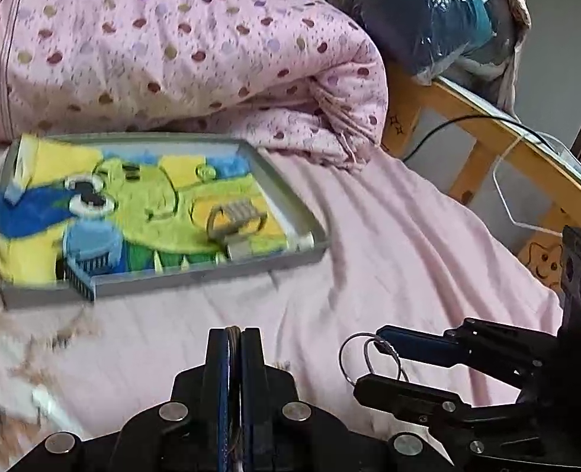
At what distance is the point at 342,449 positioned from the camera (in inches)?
2.50

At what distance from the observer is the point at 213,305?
325mm

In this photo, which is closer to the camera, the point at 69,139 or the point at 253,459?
the point at 253,459

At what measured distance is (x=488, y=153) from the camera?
0.60m

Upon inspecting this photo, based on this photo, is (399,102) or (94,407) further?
(399,102)

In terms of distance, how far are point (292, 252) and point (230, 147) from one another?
0.25 metres

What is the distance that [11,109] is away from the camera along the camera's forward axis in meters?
0.33

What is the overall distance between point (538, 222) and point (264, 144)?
0.51 metres

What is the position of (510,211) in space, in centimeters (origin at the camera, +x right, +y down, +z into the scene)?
(41.2, -4.8, 58.5)

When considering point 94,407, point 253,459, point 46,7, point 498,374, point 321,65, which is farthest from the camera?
point 321,65

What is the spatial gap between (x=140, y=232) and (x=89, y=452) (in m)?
0.33

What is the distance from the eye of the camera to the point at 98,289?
0.27 metres

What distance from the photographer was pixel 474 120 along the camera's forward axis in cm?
59.9

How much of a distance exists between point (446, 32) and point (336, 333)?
58.4cm

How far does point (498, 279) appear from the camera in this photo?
0.51m

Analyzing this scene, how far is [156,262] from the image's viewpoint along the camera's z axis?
340 mm

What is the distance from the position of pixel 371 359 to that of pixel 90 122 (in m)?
0.45

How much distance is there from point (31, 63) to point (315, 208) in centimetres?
42.4

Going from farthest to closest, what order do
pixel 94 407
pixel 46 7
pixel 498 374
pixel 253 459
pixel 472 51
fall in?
pixel 472 51, pixel 46 7, pixel 94 407, pixel 498 374, pixel 253 459

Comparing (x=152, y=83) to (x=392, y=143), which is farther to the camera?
(x=392, y=143)

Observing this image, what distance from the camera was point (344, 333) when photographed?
0.35m

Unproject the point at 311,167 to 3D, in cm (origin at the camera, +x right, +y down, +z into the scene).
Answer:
(3.7, -11.6, 61.0)

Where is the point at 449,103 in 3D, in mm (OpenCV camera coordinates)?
(319, -255, 634)
